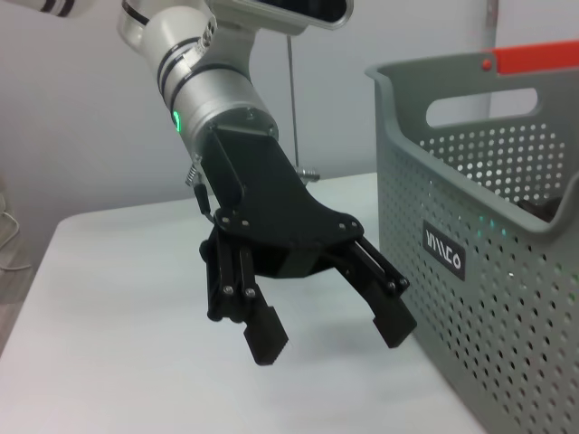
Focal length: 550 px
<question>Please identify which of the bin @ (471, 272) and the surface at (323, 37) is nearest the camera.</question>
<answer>The bin @ (471, 272).</answer>
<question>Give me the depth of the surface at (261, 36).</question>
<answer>67.8 cm.</answer>
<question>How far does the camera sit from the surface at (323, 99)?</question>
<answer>72.4 cm.</answer>
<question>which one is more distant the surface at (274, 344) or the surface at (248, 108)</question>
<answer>The surface at (248, 108).</answer>
